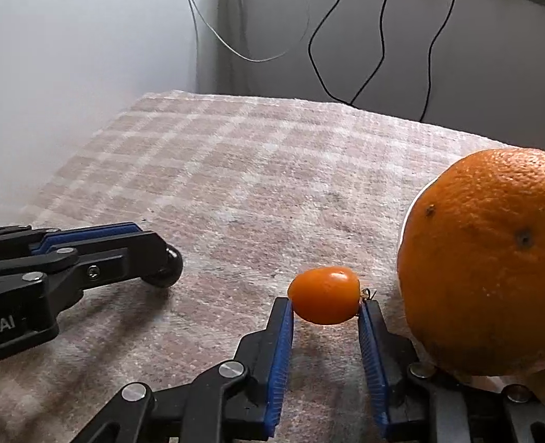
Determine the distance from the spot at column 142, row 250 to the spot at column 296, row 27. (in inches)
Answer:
19.6
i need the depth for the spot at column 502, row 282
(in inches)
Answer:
2.3
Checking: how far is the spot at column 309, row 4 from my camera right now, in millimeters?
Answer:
442
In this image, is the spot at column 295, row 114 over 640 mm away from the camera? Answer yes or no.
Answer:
no
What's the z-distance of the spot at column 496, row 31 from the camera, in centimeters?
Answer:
35.6
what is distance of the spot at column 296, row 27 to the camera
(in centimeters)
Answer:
47.9
